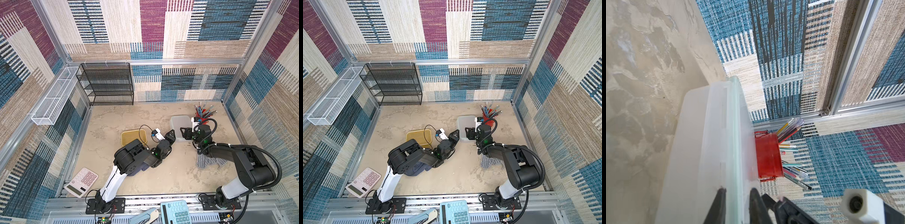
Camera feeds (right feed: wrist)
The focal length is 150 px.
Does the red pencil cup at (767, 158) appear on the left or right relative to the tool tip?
Right

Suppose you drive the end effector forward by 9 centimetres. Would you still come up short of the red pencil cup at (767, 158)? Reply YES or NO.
YES

